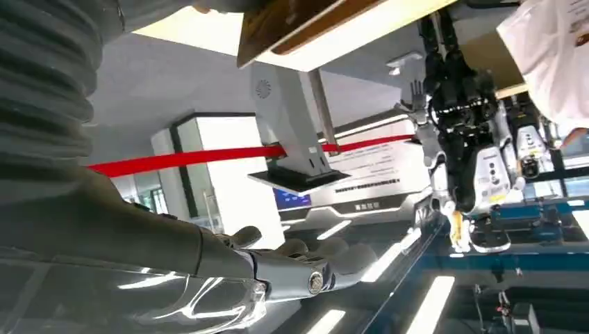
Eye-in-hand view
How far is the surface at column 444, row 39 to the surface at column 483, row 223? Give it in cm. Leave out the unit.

118.7

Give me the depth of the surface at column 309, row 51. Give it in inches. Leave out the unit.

21.1

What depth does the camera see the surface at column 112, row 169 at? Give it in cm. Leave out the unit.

89.2

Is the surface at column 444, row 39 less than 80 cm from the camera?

No

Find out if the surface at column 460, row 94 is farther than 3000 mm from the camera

No

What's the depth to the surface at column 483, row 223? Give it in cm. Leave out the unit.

190.4

